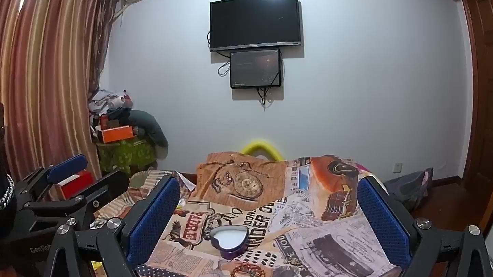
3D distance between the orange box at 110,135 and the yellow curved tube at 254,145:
121 cm.
